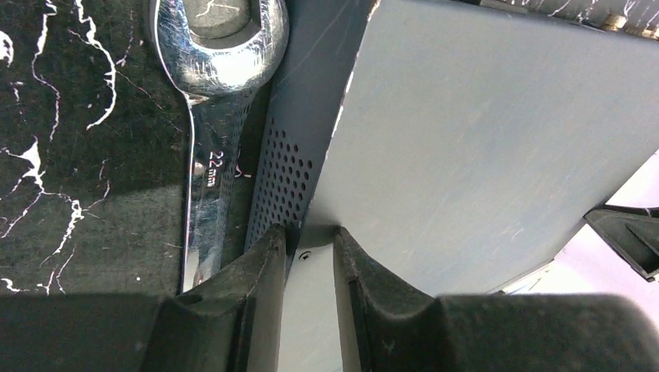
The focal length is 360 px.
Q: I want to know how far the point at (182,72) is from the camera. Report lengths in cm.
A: ~11.0 centimetres
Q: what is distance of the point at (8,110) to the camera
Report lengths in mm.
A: ~96 millimetres
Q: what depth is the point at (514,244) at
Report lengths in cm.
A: ~32.5 centimetres
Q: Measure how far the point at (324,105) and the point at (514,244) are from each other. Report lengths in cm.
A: ~28.1 centimetres
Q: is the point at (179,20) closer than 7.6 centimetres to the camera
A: No
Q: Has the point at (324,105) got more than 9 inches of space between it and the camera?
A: No
